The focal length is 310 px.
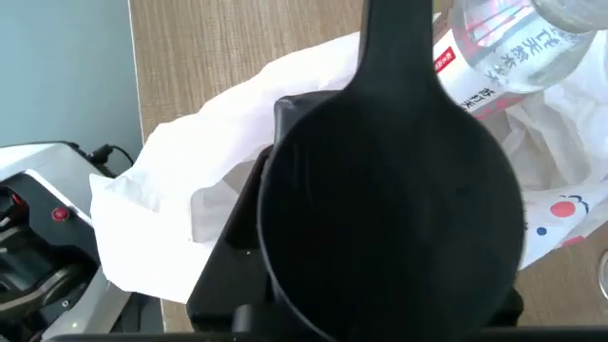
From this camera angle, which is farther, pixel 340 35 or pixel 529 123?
pixel 340 35

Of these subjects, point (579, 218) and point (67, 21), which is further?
point (67, 21)

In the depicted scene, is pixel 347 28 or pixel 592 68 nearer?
pixel 592 68

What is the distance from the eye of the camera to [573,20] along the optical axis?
4.24 inches

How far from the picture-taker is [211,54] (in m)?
0.265

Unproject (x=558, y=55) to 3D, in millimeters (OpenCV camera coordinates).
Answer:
(97, -43, 118)

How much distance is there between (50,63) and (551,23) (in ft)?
3.866

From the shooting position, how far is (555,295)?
259mm

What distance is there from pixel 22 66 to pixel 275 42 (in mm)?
1018

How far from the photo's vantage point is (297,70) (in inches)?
8.19

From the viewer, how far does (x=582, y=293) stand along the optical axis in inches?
10.33

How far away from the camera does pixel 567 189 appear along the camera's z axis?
18.1cm

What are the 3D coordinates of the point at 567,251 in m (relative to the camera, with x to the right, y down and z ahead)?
(0.232, 0.072, 0.270)

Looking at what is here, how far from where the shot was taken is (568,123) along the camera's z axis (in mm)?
194

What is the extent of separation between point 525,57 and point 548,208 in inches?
4.13

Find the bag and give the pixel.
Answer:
(180, 218)

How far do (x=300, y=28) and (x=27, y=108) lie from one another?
990 mm

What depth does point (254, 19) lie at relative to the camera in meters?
0.276
